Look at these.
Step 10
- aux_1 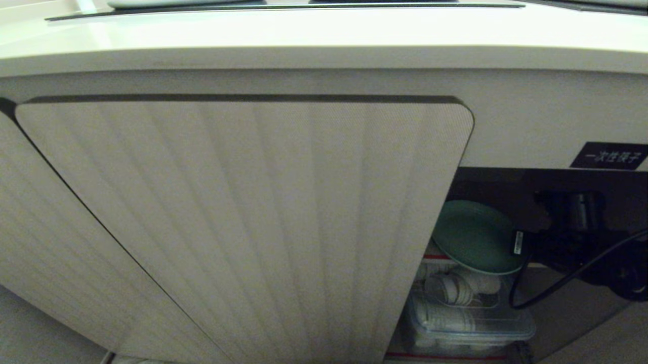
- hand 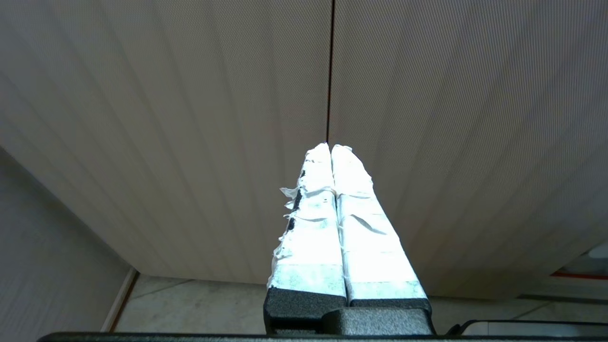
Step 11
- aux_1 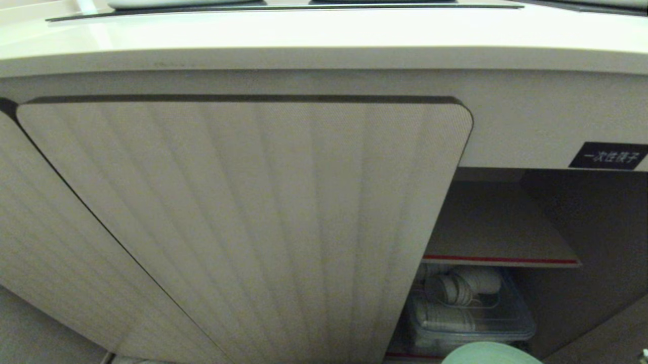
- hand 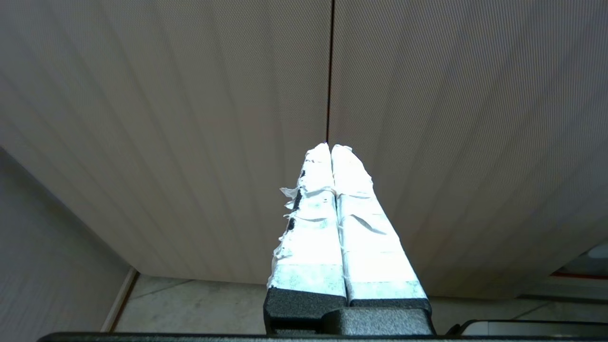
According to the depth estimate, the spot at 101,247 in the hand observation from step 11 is 66.0 cm from the camera.
